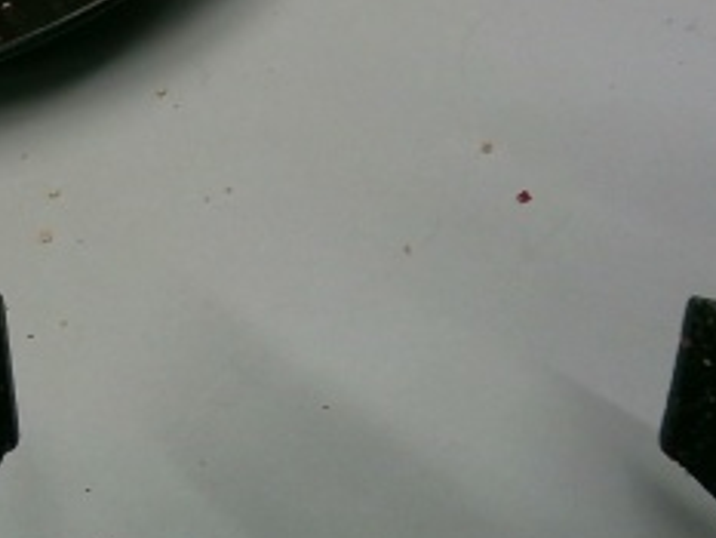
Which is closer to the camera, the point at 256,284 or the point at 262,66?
the point at 256,284

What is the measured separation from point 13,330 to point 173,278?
37 mm

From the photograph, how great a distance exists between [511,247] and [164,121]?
9.2 cm

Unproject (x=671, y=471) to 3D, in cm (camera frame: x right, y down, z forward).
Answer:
(4.8, 3.2, 11.1)

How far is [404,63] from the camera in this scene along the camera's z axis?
0.17 meters

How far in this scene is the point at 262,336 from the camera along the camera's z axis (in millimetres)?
130

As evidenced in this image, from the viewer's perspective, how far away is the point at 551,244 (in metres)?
0.14

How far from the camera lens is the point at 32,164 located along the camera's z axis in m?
0.16

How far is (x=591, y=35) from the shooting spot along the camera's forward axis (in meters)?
0.17

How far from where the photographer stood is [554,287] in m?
0.13

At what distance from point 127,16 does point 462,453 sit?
0.518ft

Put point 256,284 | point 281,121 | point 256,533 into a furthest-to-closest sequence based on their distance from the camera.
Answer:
point 281,121
point 256,284
point 256,533

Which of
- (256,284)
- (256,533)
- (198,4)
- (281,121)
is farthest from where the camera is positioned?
(198,4)

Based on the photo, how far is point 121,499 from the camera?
0.12 meters

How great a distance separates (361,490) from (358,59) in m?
0.11

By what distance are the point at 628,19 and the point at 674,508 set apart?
0.11 metres

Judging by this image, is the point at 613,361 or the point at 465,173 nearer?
the point at 613,361

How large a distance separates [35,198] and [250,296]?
0.215ft

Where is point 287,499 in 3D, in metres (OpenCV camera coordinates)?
(-0.012, 0.039, 0.113)

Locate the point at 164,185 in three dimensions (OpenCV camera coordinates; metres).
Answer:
(-0.046, -0.020, 0.154)

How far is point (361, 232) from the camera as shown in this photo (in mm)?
142

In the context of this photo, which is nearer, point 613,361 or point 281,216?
point 613,361

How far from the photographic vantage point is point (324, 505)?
0.367 feet
